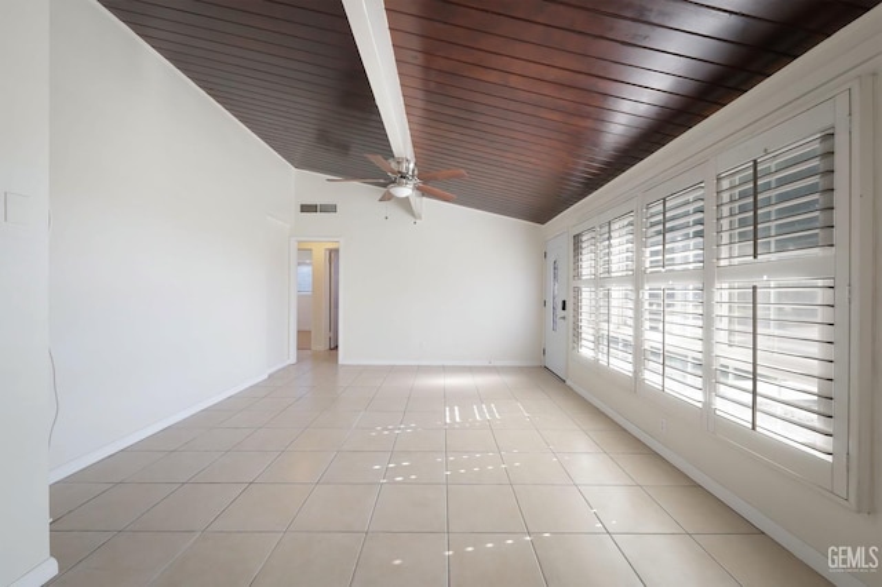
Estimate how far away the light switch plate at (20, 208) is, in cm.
163.4
